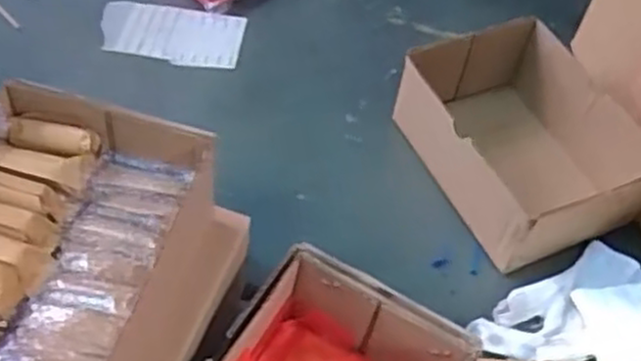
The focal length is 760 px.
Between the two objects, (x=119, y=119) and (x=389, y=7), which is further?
(x=389, y=7)

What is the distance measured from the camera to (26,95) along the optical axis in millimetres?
490

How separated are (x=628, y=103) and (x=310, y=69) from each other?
31.3cm

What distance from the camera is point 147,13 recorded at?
0.838m

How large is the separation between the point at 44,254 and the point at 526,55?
1.556 feet

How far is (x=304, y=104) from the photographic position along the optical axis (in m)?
0.754

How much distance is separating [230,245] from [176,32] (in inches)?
14.71

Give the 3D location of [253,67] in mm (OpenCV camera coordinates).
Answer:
(-69, -118, 777)

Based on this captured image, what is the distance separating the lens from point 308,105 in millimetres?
755

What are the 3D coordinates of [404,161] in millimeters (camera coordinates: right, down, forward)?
(80, -18, 716)

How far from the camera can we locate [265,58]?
0.783 m

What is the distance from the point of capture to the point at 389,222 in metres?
0.683

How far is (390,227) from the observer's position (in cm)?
68.0

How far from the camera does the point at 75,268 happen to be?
45.4cm

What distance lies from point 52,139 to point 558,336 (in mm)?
410

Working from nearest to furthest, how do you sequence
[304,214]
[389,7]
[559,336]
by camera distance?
[559,336] < [304,214] < [389,7]

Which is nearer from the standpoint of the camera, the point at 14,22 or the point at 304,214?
the point at 304,214

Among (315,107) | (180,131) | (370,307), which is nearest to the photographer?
(180,131)

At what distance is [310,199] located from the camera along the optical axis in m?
0.694

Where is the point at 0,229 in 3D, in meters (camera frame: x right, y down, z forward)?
(-0.189, 0.029, 0.444)

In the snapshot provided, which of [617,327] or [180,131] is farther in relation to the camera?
[617,327]

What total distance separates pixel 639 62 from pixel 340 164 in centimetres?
30.3

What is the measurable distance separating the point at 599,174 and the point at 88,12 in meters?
0.555
